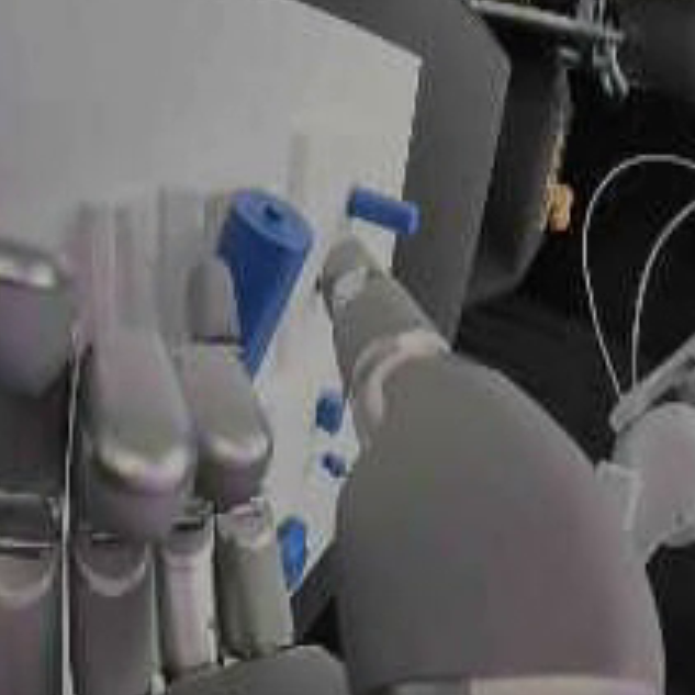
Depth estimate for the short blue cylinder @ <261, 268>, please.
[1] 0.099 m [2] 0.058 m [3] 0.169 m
3
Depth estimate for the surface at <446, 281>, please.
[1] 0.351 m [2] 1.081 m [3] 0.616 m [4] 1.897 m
3
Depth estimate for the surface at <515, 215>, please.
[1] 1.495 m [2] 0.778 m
1
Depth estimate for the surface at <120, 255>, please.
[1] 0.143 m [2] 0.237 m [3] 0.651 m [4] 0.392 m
1
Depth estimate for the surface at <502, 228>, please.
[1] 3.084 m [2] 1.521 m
2
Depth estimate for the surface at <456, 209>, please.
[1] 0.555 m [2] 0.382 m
1
